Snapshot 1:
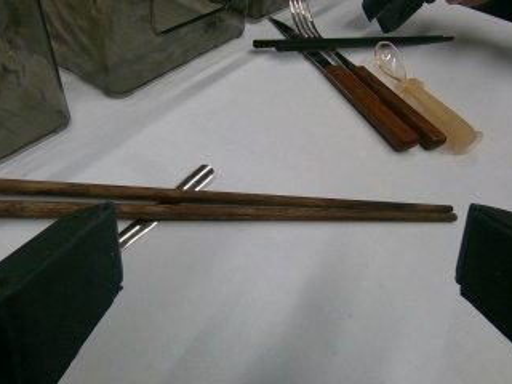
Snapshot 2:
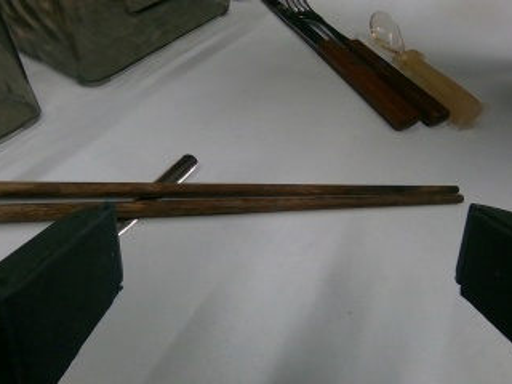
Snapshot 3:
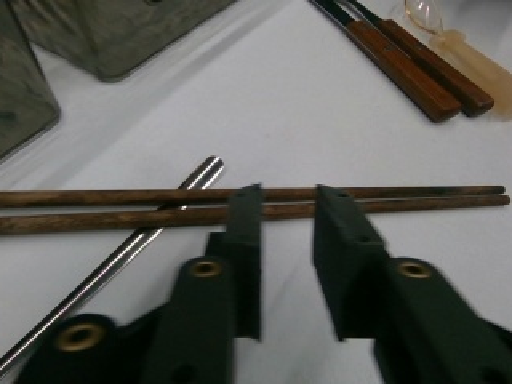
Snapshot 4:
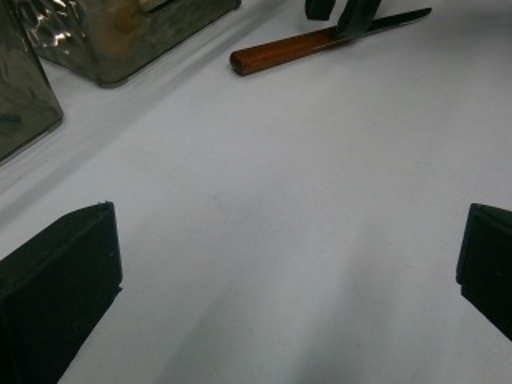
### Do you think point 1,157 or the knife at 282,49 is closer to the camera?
point 1,157

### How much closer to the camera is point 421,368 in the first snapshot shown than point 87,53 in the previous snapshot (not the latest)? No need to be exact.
0.05m

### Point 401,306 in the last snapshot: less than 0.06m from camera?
no

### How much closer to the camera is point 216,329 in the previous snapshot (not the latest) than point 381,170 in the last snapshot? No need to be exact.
0.13m

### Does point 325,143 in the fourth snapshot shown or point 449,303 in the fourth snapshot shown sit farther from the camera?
point 325,143 in the fourth snapshot shown

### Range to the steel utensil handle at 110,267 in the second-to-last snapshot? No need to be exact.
0.14m

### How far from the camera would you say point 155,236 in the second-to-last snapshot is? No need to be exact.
0.15m

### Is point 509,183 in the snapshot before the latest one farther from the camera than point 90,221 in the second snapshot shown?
yes

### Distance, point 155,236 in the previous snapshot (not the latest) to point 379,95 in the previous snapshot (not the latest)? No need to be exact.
0.16m

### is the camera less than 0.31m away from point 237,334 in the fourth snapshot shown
yes

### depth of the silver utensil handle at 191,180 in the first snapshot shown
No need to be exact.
0.19m

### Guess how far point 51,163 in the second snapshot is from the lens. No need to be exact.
0.17m

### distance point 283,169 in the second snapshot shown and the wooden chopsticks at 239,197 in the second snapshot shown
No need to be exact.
0.03m

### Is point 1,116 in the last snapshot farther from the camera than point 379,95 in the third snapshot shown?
no

